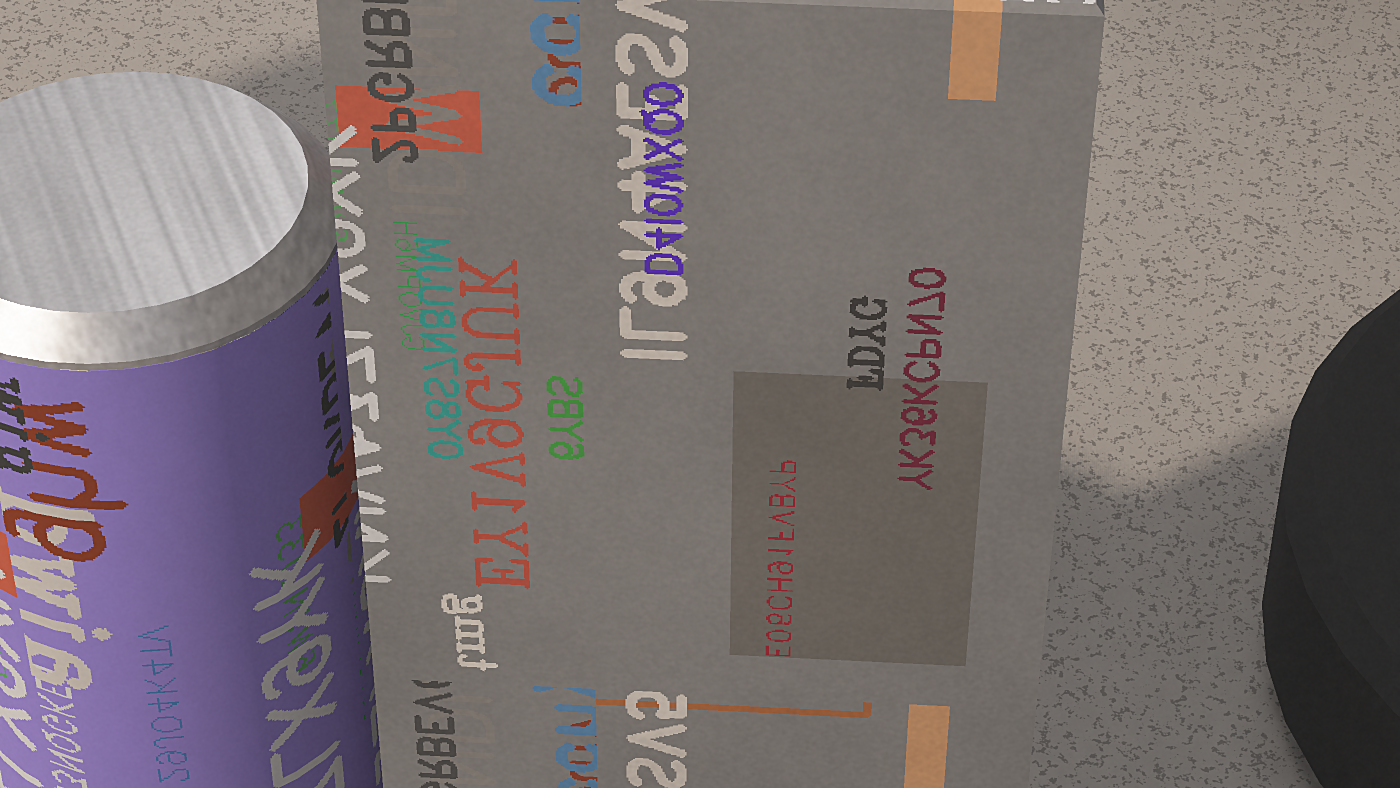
<question>checking depth order, point column 825, row 258 or point column 339, row 781 nearer the camera?</question>
<answer>That would be point column 825, row 258.</answer>
<question>distance from camera to point column 887, row 532 in inches?</question>
<answer>14.3 in from the camera.</answer>
<question>How far does point column 459, row 456 lie from the point of view of this shot in inches?</question>
<answer>Its depth is about 14.1 in.</answer>
<question>If I'm looking through this camera, how far away is point column 911, row 54 in inches?</question>
<answer>Somewhere near 12.7 in.</answer>
<question>For this image, is the camera closer to point column 1149, row 543 or not, when compared with point column 74, row 401? Answer yes or no.</question>
<answer>no</answer>
